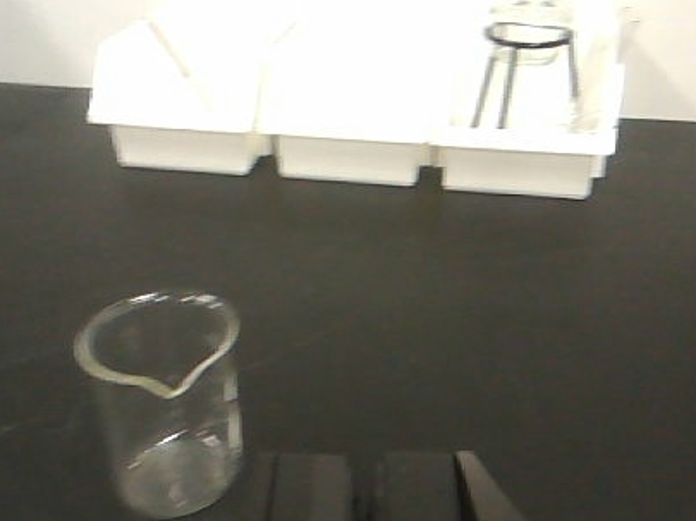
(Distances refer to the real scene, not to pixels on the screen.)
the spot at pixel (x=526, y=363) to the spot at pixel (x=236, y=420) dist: 20 cm.
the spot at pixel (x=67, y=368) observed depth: 55 cm.
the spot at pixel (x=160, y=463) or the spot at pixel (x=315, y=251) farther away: The spot at pixel (x=315, y=251).
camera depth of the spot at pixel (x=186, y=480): 43 cm.
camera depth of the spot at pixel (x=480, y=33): 86 cm.
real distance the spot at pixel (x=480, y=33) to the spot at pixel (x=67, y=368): 54 cm.
